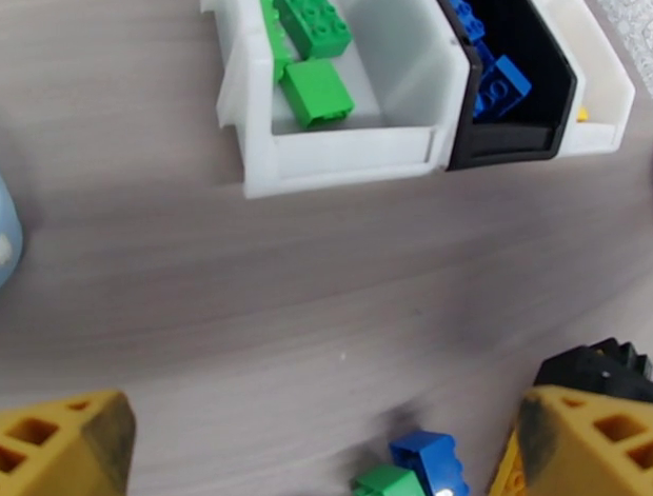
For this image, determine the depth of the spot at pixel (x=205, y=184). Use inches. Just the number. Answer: 8.8
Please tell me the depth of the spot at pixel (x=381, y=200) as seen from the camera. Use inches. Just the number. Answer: 10.3
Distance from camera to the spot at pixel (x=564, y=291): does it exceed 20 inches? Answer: No.
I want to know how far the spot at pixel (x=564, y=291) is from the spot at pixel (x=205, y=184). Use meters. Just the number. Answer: 0.268
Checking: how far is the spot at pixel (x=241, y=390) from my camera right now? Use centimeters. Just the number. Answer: 20.3
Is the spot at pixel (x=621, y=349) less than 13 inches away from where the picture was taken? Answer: Yes.
